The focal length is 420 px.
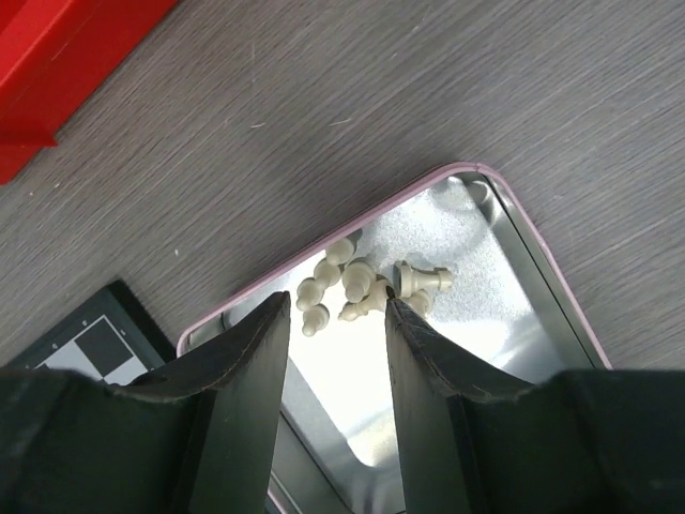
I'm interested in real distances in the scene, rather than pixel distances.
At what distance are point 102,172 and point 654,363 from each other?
34.3 cm

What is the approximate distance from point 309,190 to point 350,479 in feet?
0.625

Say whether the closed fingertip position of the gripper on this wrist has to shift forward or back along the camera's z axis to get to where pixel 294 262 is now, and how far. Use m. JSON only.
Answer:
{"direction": "forward", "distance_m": 0.044}

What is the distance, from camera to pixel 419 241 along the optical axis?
0.764 feet

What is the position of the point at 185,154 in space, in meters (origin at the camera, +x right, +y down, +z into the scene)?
(-0.094, -0.061, 0.249)

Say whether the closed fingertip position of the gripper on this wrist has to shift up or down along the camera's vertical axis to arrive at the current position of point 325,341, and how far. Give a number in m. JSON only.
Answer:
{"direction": "down", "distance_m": 0.034}

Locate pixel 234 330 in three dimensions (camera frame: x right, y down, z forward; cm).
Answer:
(-2.8, 1.9, 10.7)

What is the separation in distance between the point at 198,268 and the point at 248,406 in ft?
0.636

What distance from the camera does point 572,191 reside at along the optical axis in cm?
21.6

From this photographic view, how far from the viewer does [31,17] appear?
163mm

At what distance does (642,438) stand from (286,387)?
0.255m

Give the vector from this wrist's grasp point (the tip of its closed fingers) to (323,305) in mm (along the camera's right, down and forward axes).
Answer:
(-9, 11, 102)

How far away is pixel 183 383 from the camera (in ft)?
0.232

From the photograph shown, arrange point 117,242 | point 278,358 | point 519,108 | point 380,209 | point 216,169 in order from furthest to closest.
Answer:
1. point 117,242
2. point 216,169
3. point 519,108
4. point 380,209
5. point 278,358

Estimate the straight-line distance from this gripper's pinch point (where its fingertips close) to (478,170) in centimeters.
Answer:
8.0

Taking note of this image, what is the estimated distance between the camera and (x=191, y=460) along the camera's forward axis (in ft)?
0.195

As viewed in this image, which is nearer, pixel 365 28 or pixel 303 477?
pixel 365 28

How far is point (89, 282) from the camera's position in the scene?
0.281 metres

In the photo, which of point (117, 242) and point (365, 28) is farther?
point (117, 242)

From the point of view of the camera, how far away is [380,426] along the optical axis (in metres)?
0.264

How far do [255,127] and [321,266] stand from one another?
8.7 cm

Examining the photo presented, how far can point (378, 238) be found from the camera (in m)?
0.237

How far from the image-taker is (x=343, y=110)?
0.746 feet

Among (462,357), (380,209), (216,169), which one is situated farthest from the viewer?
(216,169)

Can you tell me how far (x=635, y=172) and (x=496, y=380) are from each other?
0.191 m

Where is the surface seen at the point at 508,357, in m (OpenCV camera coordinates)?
(0.094, 0.058, 0.239)

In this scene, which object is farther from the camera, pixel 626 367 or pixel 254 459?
pixel 626 367
